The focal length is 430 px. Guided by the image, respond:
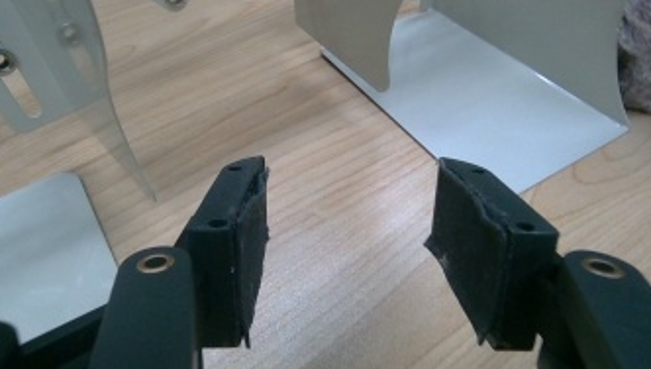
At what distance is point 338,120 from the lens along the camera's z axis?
0.669 ft

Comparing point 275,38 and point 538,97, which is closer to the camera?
point 538,97

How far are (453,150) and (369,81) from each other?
5.6 cm

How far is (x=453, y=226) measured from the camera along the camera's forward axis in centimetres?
9.3

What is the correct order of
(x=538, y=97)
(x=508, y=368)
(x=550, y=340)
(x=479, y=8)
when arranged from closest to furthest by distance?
1. (x=550, y=340)
2. (x=508, y=368)
3. (x=538, y=97)
4. (x=479, y=8)

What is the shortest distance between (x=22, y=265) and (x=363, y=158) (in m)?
0.14

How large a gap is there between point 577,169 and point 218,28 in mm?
212

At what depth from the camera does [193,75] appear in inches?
9.01

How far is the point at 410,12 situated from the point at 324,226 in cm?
17.6

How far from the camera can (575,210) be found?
0.550ft

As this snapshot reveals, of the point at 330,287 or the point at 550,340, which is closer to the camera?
the point at 550,340

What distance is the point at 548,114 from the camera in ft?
0.67

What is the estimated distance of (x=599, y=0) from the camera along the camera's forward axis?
18.3 centimetres

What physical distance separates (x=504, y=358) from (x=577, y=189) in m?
0.08

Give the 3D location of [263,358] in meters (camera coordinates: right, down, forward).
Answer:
(-0.019, 0.053, 0.132)

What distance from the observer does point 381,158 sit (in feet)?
0.61

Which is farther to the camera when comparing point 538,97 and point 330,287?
point 538,97

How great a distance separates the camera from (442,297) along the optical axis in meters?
0.14

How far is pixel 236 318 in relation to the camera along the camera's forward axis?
2.96 inches

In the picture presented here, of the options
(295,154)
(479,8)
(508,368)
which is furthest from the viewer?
(479,8)

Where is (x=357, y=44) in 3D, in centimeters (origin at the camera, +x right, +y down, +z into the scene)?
(1.5, -6.8, 20.4)

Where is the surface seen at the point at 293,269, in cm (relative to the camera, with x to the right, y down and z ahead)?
(-1.2, 3.0, 15.2)

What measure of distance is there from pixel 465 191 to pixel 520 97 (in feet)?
0.50
